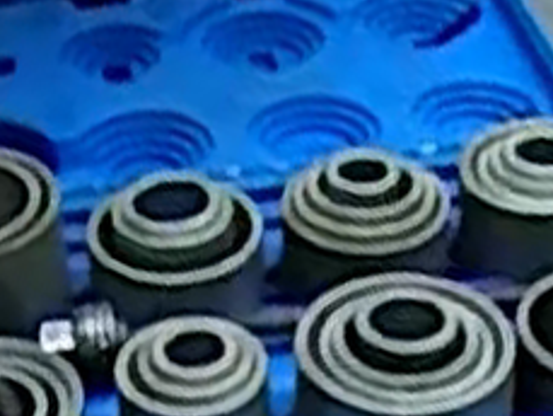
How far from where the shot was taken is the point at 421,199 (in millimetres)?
870

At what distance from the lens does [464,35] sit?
3.477 ft

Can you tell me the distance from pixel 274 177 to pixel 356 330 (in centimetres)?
15.4

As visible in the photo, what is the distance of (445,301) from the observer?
0.809 m

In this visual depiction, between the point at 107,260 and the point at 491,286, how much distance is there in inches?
6.81

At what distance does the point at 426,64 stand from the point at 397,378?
1.030 ft

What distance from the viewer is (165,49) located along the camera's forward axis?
3.600 ft

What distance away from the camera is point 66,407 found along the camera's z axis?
2.577ft

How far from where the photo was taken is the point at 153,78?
1.093 metres

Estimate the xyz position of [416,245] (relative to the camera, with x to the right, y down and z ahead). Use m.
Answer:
(0.063, 0.017, 0.870)

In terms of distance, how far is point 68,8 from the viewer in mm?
1115

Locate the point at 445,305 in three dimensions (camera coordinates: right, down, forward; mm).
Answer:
(69, 40, 801)

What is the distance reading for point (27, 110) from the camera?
1.026 meters

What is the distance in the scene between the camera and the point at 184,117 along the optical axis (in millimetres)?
996

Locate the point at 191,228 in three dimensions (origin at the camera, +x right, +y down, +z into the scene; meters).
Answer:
(-0.038, 0.009, 0.857)

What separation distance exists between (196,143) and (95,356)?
0.204 metres
